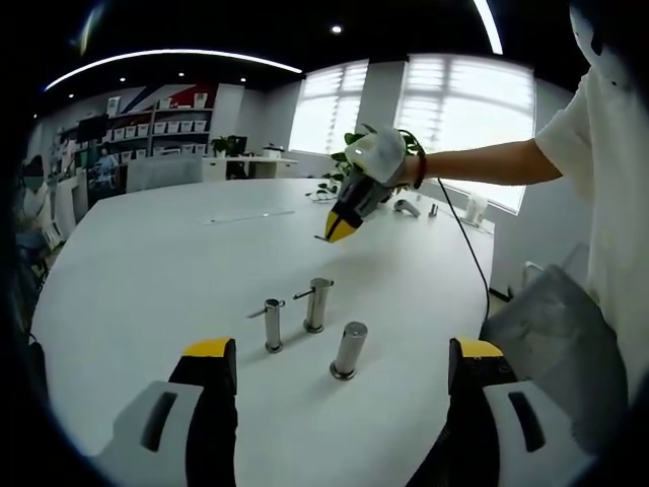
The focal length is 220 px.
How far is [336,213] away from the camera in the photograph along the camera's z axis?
1.126ft

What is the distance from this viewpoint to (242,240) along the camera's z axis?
407mm

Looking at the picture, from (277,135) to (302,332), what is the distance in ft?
15.985

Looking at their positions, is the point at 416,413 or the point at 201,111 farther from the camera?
the point at 201,111

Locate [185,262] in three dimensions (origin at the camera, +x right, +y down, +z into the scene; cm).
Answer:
(-26.2, 2.5, 29.4)

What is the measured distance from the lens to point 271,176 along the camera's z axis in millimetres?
3112

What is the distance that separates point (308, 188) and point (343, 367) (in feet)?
3.293

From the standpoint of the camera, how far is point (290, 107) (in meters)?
3.739

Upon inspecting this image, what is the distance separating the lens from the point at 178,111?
115.85 inches

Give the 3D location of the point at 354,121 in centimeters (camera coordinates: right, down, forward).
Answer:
(22.4, -192.4, 286.5)

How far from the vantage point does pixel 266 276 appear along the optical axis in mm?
317

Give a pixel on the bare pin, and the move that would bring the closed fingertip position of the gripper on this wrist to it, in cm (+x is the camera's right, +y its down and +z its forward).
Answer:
(347, 351), offset (0.3, 3.1, 5.4)

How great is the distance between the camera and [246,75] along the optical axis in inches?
139.05

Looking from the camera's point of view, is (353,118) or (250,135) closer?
(353,118)

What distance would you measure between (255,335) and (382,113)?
9.903 feet

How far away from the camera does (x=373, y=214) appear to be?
0.791 metres

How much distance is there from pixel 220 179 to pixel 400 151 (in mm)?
2858

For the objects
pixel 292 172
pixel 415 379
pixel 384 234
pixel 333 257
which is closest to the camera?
pixel 415 379
